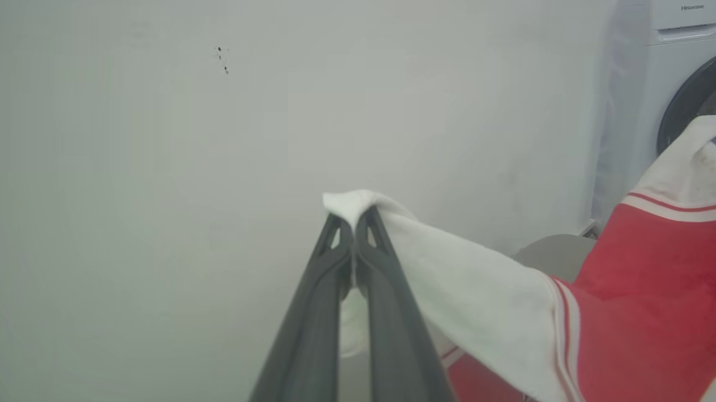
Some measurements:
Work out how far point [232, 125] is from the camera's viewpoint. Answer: 425 millimeters
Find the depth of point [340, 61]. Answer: 459 millimeters
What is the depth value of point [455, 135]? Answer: 602 millimeters
